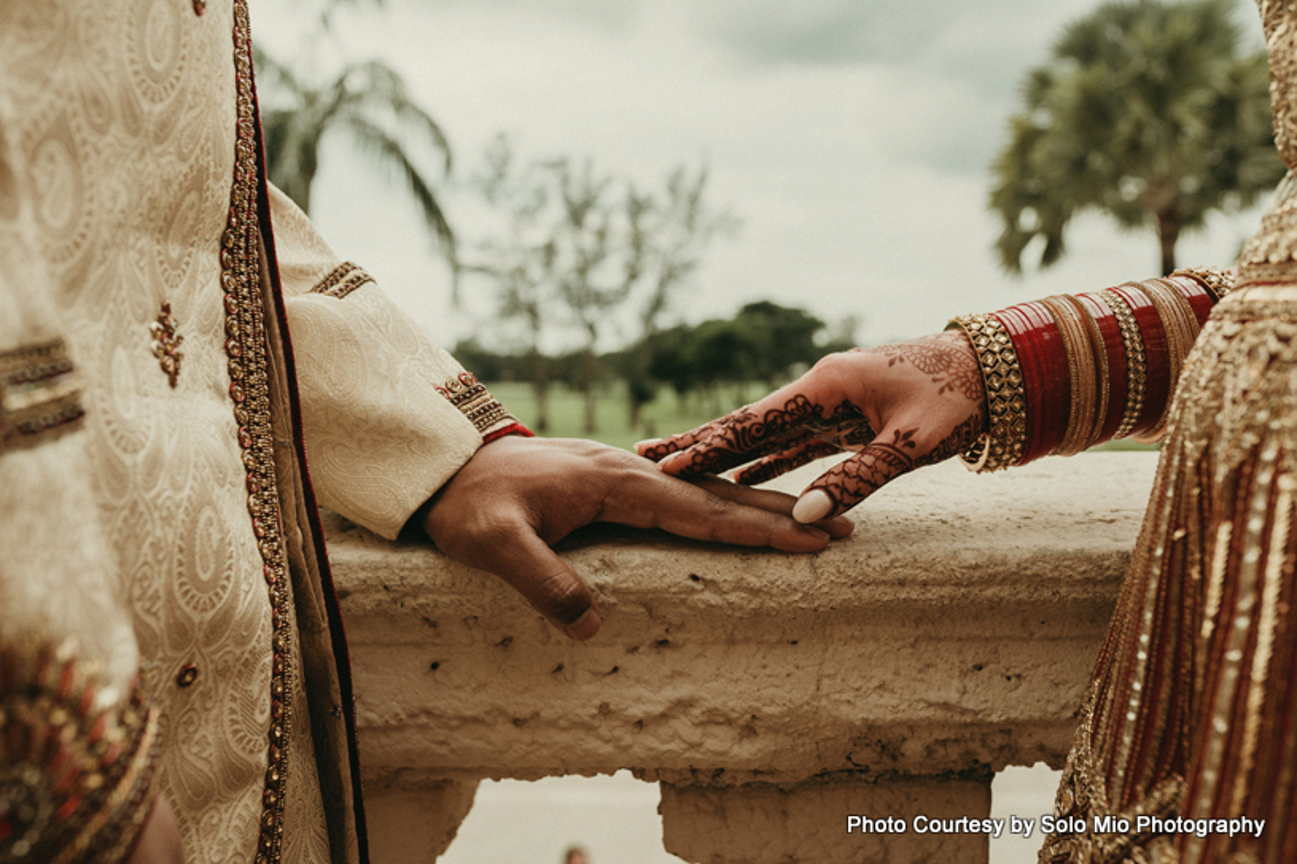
The gold bangle at 1078,374 — depth? [cm] Reply in plain English. 39.1 centimeters, roughly.
What's the end-to-end length of the red bangle at 1046,379? [cm] Reply in plain English. Somewhere around 6.5 centimeters.
Say the depth of the red bangle at 1046,379. [cm] Reply in plain English. Estimated at 38.9 centimeters.
